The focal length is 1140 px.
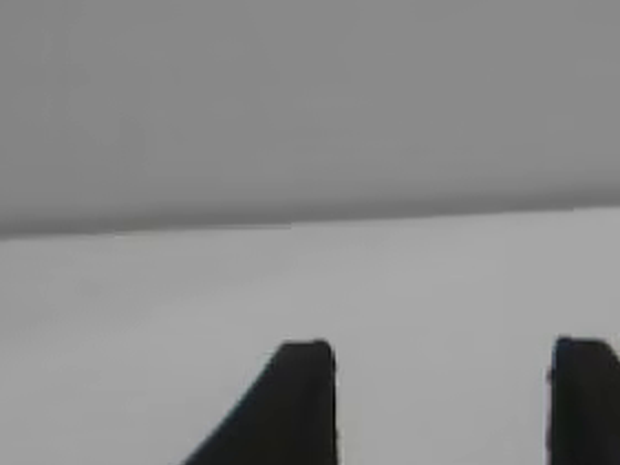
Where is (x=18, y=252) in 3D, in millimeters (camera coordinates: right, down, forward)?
(-103, 7, 426)

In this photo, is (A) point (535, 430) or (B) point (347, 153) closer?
(A) point (535, 430)

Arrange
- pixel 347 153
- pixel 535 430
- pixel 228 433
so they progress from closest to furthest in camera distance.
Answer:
pixel 228 433, pixel 535 430, pixel 347 153

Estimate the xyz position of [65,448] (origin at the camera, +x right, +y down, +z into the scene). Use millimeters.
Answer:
(-67, 60, 333)

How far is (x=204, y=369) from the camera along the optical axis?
36.2 cm

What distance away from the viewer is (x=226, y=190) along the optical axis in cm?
46.2

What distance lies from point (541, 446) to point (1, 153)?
0.800ft

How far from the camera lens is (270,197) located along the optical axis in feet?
1.515

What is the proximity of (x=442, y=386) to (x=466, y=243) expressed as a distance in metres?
0.077

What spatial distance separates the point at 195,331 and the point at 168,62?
0.362ft

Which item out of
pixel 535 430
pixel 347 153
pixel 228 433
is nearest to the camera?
pixel 228 433

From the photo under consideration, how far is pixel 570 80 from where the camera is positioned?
418mm

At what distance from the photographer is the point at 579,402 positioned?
0.341ft

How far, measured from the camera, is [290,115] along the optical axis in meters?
0.441

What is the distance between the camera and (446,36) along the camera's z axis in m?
0.414

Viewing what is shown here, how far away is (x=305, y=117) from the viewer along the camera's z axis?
1.449 ft

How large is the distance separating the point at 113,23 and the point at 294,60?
67 mm

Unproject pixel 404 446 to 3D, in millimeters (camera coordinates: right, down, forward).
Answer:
(28, 62, 334)

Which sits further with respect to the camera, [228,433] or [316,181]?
[316,181]

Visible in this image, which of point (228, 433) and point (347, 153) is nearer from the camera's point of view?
point (228, 433)

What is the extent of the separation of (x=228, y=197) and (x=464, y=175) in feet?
0.311

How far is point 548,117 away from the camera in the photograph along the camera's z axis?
429 mm

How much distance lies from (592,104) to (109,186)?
0.633 feet
